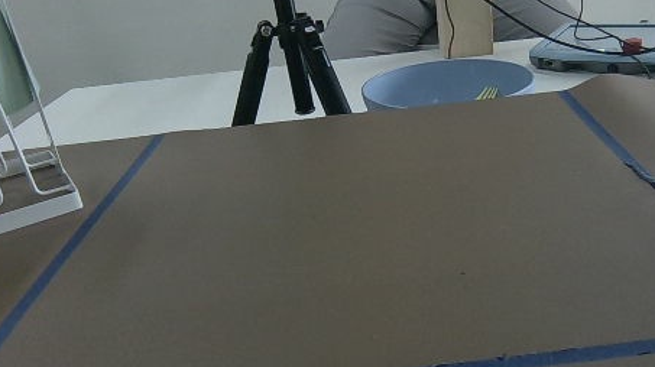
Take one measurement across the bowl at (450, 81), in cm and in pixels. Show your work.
Real size ≈ 19.6 cm
Edge pixels: (361, 90), (531, 72)
Size in pixels = √((531 - 361)² + (90 - 72)²) = 171 px
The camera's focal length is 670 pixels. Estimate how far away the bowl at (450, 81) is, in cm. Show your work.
Distance from the camera = focal length · real size / size in pixels = 670 · 19.6 / 171 = 76.8 cm
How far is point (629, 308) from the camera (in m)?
0.34
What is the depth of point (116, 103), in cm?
116.3
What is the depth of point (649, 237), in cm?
40.4
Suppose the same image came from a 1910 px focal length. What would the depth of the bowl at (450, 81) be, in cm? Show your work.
Distance from the camera = focal length · real size / size in pixels = 1910 · 19.6 / 171 = 218.9 cm
